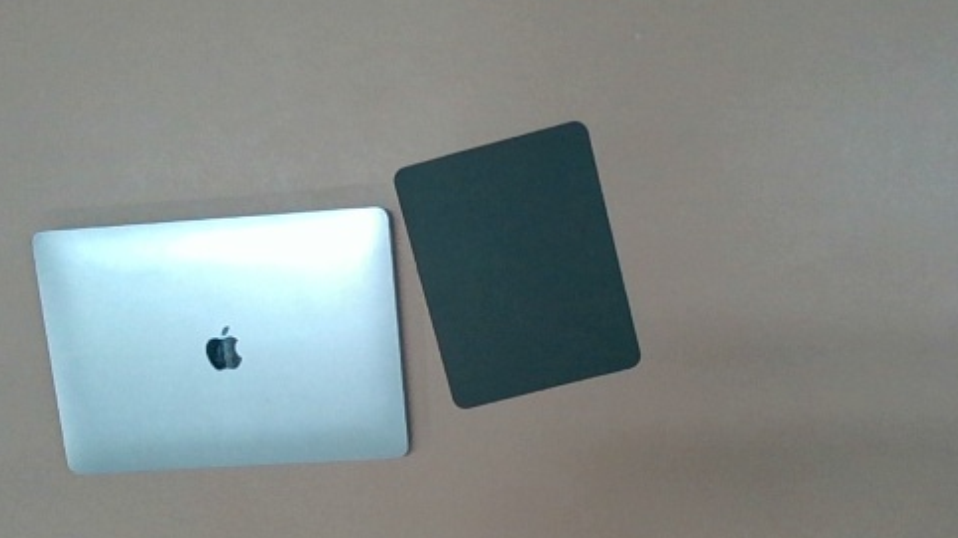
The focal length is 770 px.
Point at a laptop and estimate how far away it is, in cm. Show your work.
Pixel: (229, 340)
Edge pixels: (49, 356), (398, 331)
Size in pixels = √((398 − 49)² + (356 − 331)²) = 350 px
Actual size ≈ 30.4 cm
Depth = focal length × actual size / size in pixels = 770 × 30.4 / 350 = 66.9 cm
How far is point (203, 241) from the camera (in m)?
0.639
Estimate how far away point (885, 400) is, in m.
0.654
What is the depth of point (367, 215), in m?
0.631
